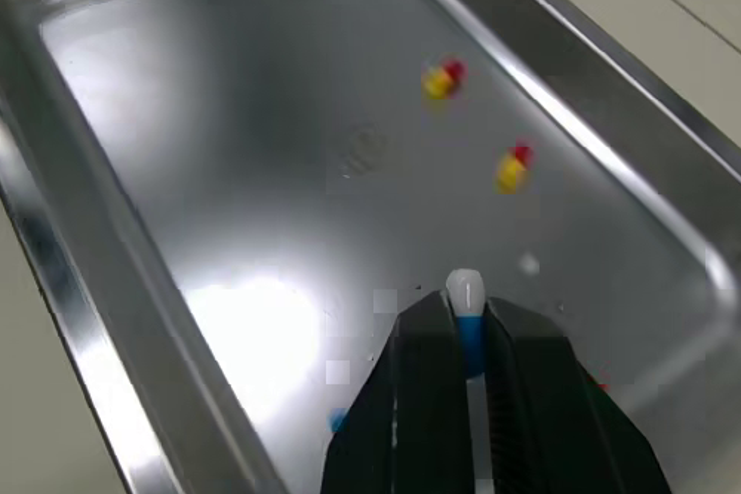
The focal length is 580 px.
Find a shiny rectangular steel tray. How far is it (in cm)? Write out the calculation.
Pixel: (234, 177)
Opposite edges: (56, 316), (643, 68)
Size in pixels = √((643 - 56)² + (316 - 68)²) = 637 px
Actual size ≈ 21.2 cm
Distance = focal length · actual size / size in pixels = 580 · 21.2 / 637 = 19.3 cm
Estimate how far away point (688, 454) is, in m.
0.149
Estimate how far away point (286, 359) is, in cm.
17.3
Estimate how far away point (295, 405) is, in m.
0.167
